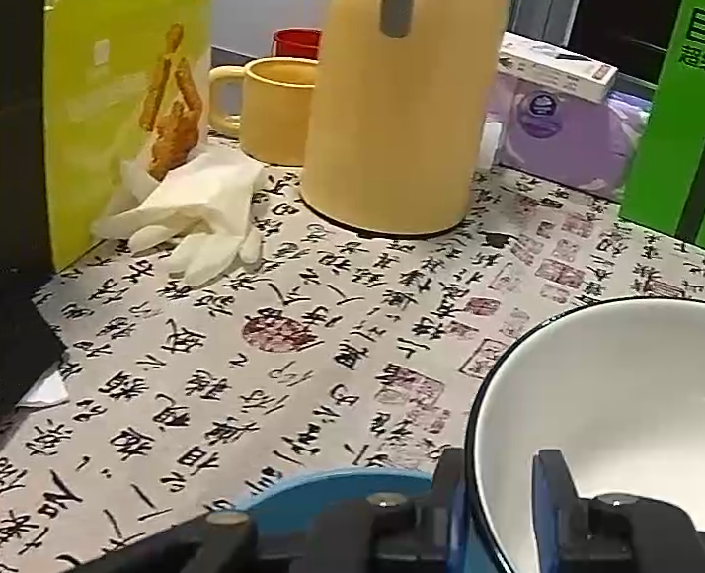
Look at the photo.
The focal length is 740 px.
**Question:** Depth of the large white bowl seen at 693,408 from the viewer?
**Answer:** 18.7 cm.

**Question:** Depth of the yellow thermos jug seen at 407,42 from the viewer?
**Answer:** 50.9 cm.

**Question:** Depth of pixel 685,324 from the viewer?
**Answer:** 18.6 cm.

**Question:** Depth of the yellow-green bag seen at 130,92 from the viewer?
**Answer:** 51.0 cm.

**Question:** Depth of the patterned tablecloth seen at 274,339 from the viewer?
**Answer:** 45.8 cm.

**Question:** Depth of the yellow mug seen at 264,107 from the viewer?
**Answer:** 66.9 cm.

